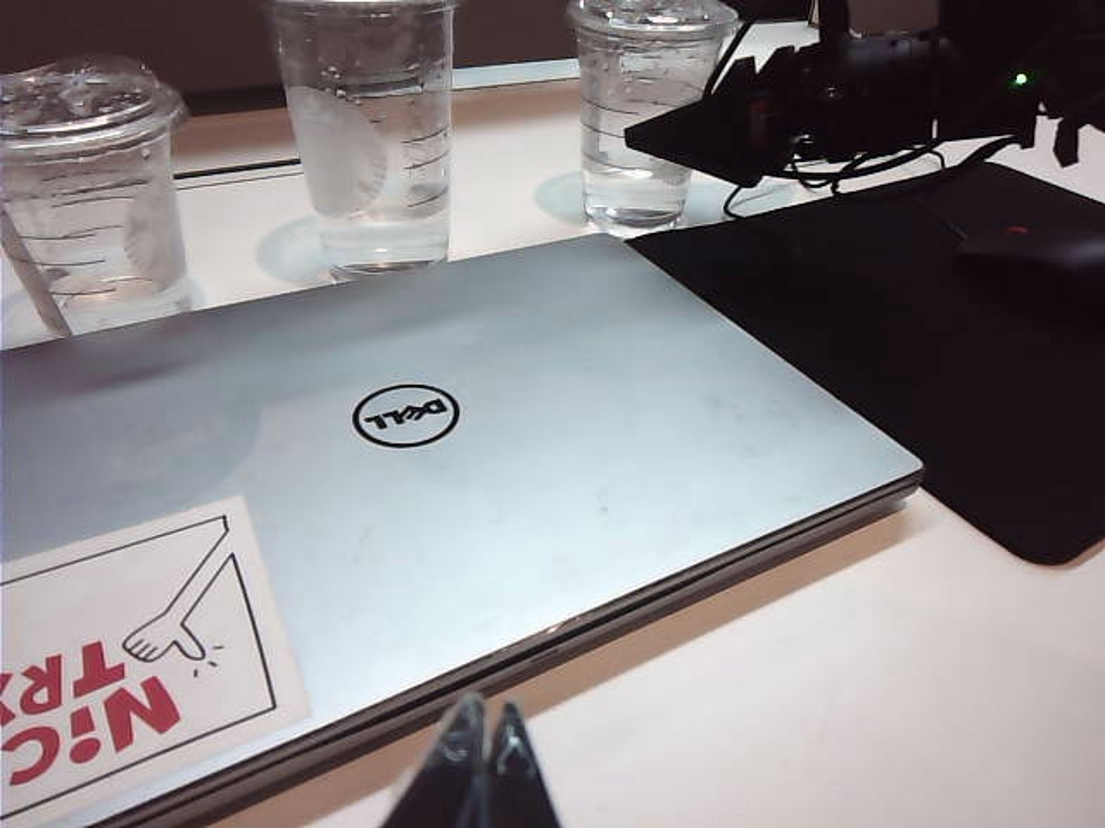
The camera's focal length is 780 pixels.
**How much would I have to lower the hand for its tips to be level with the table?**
0.119 m

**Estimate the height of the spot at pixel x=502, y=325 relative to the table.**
0.019 m

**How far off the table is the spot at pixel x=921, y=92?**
0.110 m

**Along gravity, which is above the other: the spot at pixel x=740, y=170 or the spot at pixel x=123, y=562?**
the spot at pixel x=740, y=170

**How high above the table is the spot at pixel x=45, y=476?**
0.019 m

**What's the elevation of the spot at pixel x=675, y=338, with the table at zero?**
0.019 m

